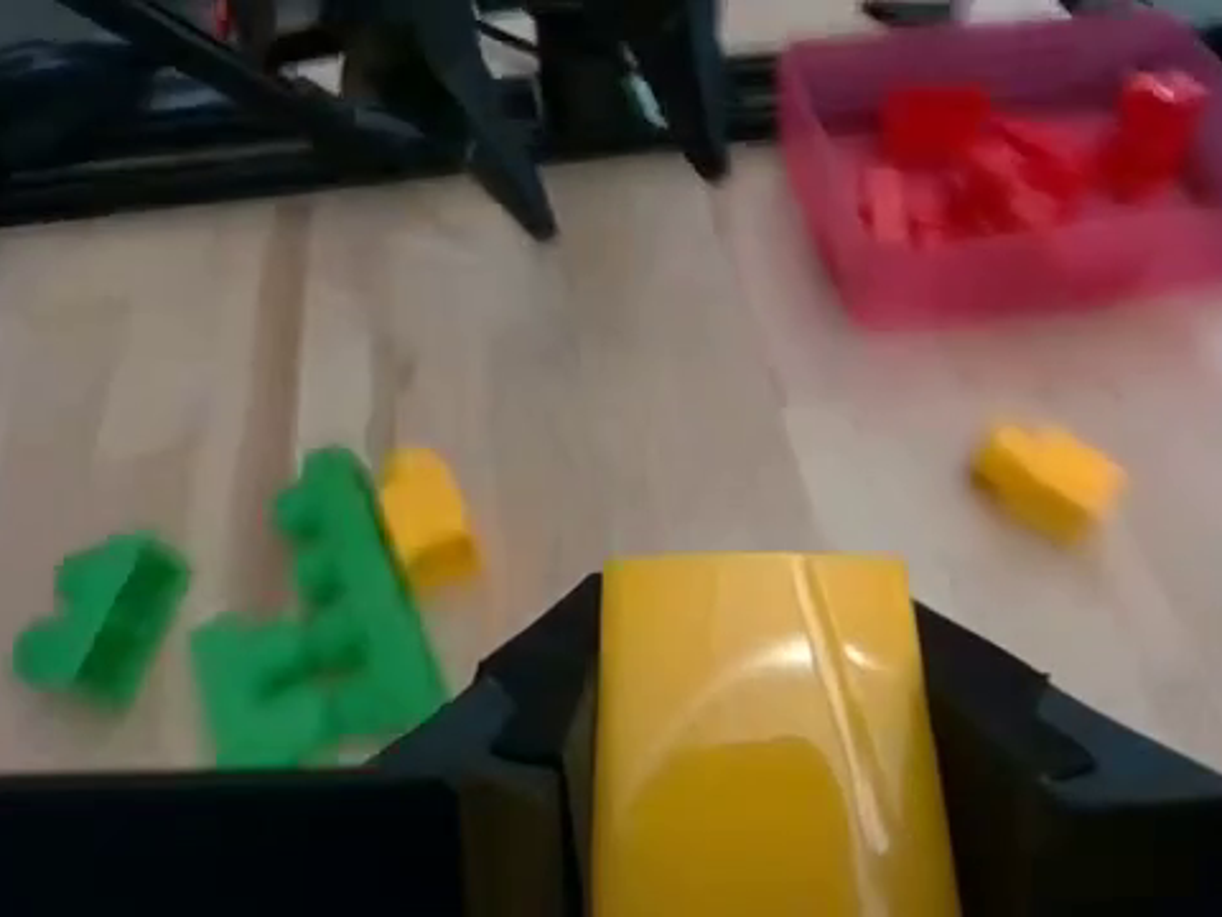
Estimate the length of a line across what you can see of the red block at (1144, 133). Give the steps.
Real size ~ 4.7 cm
Edge pixels: (1116, 122), (1189, 152)
Size in the image = sqrt((1189 - 1116)**2 + (152 - 122)**2) = 79 px
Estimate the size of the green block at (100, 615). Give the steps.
Real size ~ 6.4 cm
Edge pixels: (65, 690), (140, 534)
Size in the image = sqrt((140 - 65)**2 + (690 - 534)**2) = 173 px
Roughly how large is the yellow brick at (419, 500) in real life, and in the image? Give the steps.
Real size ~ 6.2 cm
Edge pixels: (401, 448), (448, 583)
Size in the image = sqrt((448 - 401)**2 + (583 - 448)**2) = 143 px
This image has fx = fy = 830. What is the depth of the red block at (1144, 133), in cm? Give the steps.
Depth = focal length * real size / size in the image = 830 * 4.7 / 79 = 49.4 cm
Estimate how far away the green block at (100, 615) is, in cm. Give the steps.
Depth = focal length * real size / size in the image = 830 * 6.4 / 173 = 30.7 cm
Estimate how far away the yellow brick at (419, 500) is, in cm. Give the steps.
Depth = focal length * real size / size in the image = 830 * 6.2 / 143 = 36.0 cm
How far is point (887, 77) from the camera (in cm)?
51.5
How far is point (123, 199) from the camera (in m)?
0.485
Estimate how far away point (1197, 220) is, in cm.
41.5
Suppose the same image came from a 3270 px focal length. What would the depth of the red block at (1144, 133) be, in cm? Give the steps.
Depth = focal length * real size / size in the image = 3270 * 4.7 / 79 = 194.5 cm
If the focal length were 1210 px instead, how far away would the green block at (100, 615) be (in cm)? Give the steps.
Depth = focal length * real size / size in the image = 1210 * 6.4 / 173 = 44.8 cm
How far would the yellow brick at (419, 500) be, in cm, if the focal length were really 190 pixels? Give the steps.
Depth = focal length * real size / size in the image = 190 * 6.2 / 143 = 8.2 cm
